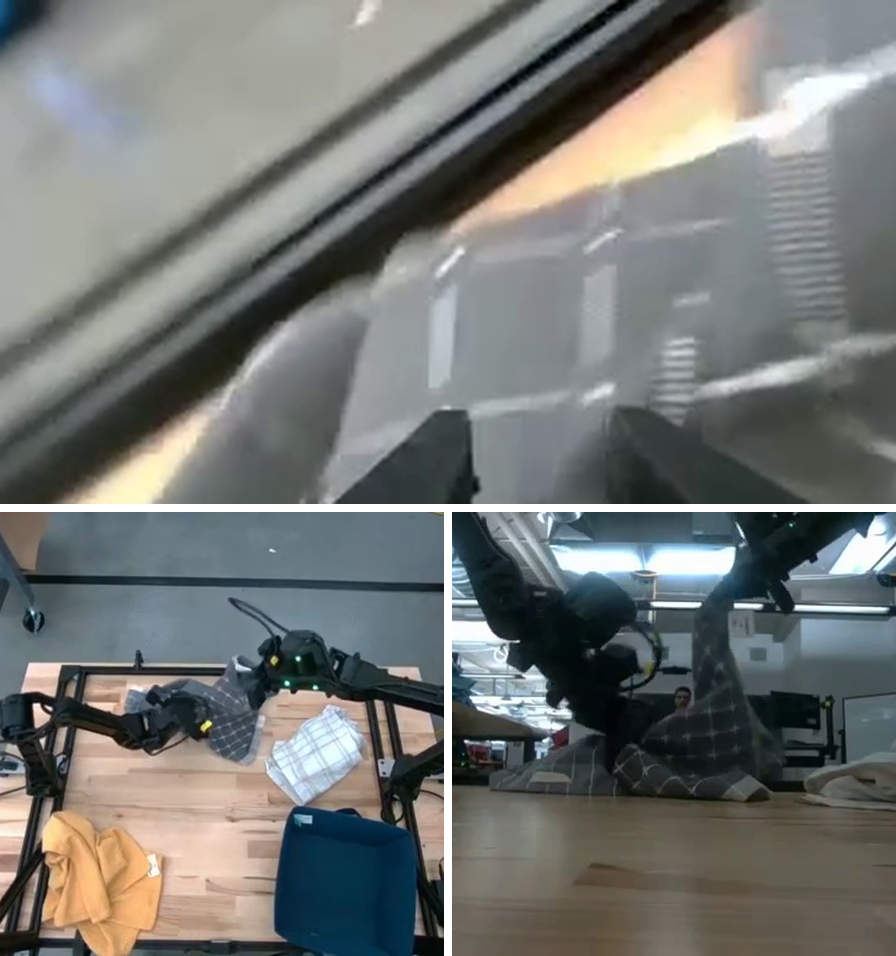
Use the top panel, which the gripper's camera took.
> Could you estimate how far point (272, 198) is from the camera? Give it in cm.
Looks like 155.0cm.
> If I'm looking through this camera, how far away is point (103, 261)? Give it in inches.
62.5in, roughly.
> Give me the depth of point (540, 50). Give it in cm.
Its depth is about 26.9cm.
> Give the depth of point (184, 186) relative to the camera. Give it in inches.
Looks like 65.2in.
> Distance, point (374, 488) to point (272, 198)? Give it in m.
It's about 1.504m.
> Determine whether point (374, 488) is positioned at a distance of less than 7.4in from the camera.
yes
